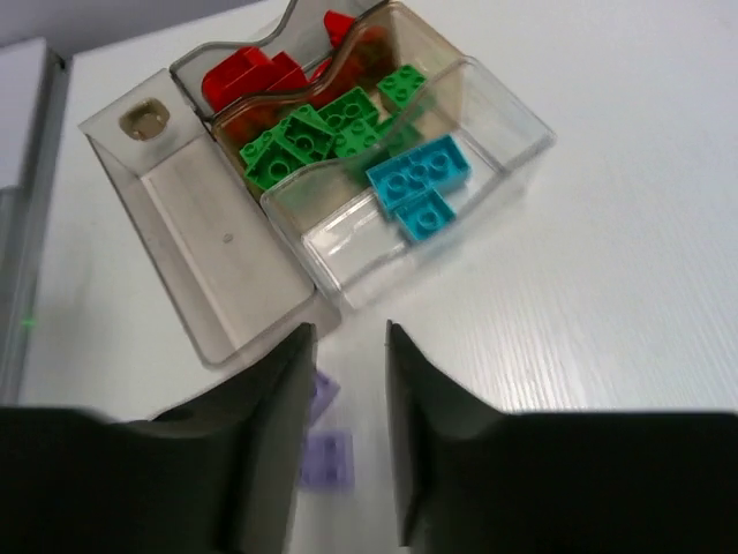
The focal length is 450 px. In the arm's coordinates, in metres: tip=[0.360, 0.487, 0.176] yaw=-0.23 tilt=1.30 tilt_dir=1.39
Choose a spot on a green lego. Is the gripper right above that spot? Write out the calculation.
Green lego: at (398, 87)
Spot straight below the gripper: (400, 403)
Gap right in the image ≈ 0.007 m
Gap up in the image ≈ 0.231 m
Image right, in the arm's axes = (cos(yaw), sin(yaw)) = (cos(-0.23), sin(-0.23)) = (0.974, -0.228)
Image up, in the arm's axes = (-sin(yaw), cos(yaw)) = (0.228, 0.974)
Move = gap right * image right + gap up * image up = 0.007 * (0.974, -0.228) + 0.231 * (0.228, 0.974) = (0.059, 0.223) m
New position = tip + move = (0.360, 0.487) + (0.059, 0.223) = (0.419, 0.710) m
Distance to move = sqrt(0.059^2 + 0.223^2) = 0.231 m
Lined up (within 0.02 m)? 0.231 >= 0.02, so no
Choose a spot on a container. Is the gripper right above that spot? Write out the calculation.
Container: at (247, 270)
Spot straight below the gripper: (400, 403)
Gap right in the image ≈ -0.113 m
Gap up in the image ≈ 0.099 m
Image right, in the arm's axes = (cos(yaw), sin(yaw)) = (cos(-0.23), sin(-0.23)) = (0.974, -0.228)
Image up, in the arm's axes = (-sin(yaw), cos(yaw)) = (0.228, 0.974)
Move = gap right * image right + gap up * image up = -0.113 * (0.974, -0.228) + 0.099 * (0.228, 0.974) = (-0.087, 0.122) m
New position = tip + move = (0.360, 0.487) + (-0.087, 0.122) = (0.273, 0.609) m
Distance to move = sqrt((-0.087)^2 + 0.122^2) = 0.150 m
Lined up (within 0.02 m)? 0.150 >= 0.02, so no
